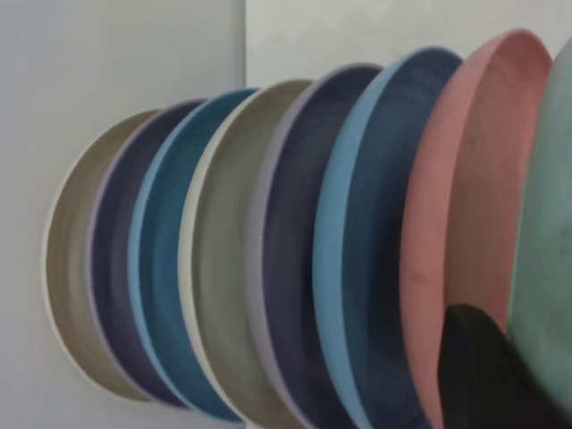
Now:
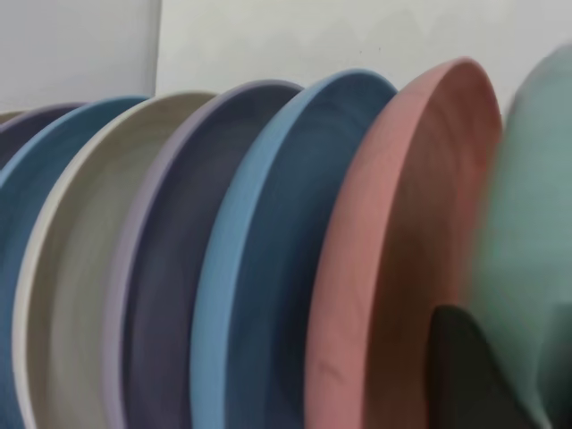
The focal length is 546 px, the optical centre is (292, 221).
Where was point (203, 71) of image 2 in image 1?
[286, 62]
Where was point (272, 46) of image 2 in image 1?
[346, 31]
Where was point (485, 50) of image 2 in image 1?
[546, 14]
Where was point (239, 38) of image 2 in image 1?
[316, 28]
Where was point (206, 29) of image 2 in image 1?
[287, 23]
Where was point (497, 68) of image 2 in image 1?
[558, 29]
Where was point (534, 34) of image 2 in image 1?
out of view
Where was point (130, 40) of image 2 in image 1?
[220, 41]
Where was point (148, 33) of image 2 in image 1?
[235, 32]
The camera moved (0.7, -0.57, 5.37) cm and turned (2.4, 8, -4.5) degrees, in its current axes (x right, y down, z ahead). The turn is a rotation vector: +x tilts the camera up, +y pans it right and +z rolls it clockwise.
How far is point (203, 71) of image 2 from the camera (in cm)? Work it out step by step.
Same point in image 1: (286, 62)
Lens distortion: small
With the camera's turn undone = (286, 62) rotated by (-2.4, -8, 4.5) degrees = (221, 82)
Shift in x = 221 − 203 = 18 px
Pixels from centre = 221 − 292 = -71 px
Depth = (focal length × move right − pixels from centre × move ahead) / shift = (546 × 0.7 − (-71) × 5.37) / 18 = (382.2 − (-381.27)) / 18 = 763.47 / 18 = 42.4 cm
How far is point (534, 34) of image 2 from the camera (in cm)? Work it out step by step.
Same point in image 1: out of view, so can't triangulate
Depth by eye ≈ 31.5 cm
